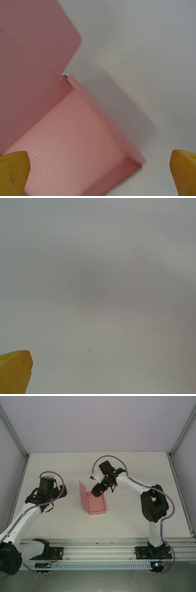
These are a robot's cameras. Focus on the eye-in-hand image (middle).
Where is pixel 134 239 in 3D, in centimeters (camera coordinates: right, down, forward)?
(6.7, -10.4, 30.6)

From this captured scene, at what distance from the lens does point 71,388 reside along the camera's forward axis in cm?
22.6

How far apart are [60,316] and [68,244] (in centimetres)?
12.8

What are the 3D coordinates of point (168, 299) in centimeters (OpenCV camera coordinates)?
(11.8, 0.6, 27.3)

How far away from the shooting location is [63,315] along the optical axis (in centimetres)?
25.7

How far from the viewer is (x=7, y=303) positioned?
25.9cm

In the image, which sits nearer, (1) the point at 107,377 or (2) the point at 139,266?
(1) the point at 107,377

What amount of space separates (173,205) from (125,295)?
227mm

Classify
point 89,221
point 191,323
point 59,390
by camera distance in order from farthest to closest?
point 89,221
point 191,323
point 59,390

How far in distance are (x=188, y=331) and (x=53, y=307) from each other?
21.4 centimetres

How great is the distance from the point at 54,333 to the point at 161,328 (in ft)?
0.532

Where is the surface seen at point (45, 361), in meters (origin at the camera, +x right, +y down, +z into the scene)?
(-0.072, 0.090, 0.235)

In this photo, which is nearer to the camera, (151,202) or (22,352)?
(22,352)

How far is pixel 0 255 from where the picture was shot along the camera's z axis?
0.283 metres

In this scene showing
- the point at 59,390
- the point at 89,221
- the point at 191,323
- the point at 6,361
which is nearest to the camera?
the point at 6,361

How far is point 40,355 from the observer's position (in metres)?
0.238

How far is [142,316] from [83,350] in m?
0.103

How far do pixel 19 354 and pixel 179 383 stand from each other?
0.234 m

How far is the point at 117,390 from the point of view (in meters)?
0.227

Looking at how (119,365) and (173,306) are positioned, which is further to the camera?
(173,306)

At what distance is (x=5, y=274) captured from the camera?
10.77 inches

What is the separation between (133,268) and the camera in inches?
11.33

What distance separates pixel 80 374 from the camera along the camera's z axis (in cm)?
23.1
